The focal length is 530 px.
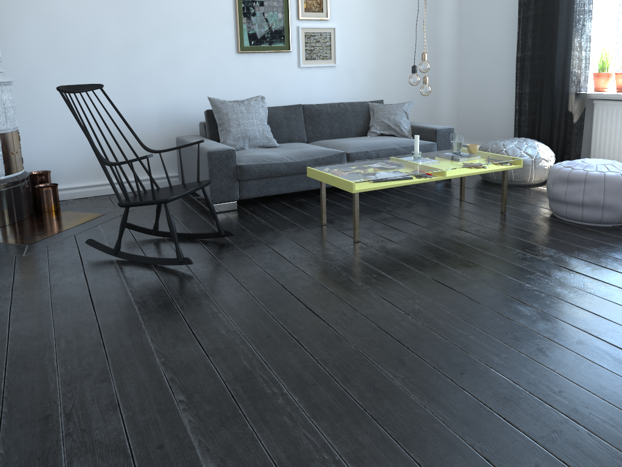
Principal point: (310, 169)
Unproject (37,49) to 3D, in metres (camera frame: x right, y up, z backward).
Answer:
(-2.22, 0.97, -4.35)

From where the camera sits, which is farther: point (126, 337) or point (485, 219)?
point (485, 219)

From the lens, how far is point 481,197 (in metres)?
4.30

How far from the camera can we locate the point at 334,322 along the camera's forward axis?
7.49 ft

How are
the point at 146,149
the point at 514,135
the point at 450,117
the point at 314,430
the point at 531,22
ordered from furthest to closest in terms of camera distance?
the point at 450,117 > the point at 514,135 > the point at 531,22 > the point at 146,149 > the point at 314,430

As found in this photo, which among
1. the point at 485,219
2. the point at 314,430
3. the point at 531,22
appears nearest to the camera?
the point at 314,430

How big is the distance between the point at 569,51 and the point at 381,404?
13.9 feet

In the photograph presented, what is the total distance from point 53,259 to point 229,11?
284 centimetres

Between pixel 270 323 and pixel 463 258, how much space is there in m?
1.25

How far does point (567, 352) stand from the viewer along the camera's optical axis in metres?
2.00

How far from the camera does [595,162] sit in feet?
12.0

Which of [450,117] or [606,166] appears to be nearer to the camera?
[606,166]

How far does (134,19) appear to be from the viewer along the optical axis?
4.64 meters

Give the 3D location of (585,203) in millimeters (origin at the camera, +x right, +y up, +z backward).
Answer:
(1789, -219, -3481)

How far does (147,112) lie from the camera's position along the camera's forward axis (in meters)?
4.82

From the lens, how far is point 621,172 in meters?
3.46

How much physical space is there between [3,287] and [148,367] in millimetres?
1261

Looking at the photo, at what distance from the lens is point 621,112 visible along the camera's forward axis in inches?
184

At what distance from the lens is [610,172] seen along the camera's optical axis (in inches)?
136

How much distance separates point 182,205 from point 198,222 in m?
0.57

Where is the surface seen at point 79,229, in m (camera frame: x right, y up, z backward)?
(-1.62, -0.42, -3.73)

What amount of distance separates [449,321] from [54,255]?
2327 mm

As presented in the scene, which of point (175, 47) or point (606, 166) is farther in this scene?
point (175, 47)
